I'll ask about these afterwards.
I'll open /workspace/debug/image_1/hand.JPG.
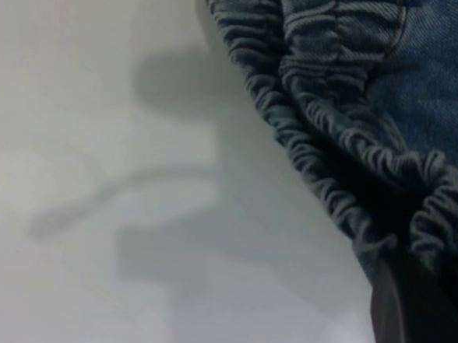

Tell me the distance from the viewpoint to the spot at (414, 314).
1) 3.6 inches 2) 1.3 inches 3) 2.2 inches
1

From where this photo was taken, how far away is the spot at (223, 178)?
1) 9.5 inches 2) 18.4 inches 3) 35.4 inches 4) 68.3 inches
1

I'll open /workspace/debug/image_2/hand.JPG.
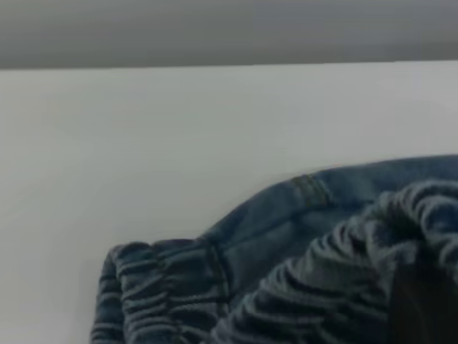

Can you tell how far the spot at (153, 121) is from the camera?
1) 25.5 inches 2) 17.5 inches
2

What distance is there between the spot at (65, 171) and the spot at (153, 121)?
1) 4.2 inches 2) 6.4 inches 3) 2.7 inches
3

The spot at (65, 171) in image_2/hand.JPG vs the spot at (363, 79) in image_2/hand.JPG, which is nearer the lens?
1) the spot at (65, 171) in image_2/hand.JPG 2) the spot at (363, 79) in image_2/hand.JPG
1

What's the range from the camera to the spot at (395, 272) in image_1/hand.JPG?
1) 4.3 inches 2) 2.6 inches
1

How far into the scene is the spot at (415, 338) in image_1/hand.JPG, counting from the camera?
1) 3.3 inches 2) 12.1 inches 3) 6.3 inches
1

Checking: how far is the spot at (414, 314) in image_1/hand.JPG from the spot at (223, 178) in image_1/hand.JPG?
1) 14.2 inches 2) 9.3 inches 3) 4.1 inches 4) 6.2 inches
4

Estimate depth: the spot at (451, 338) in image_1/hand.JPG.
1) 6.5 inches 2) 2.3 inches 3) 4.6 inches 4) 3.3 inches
4

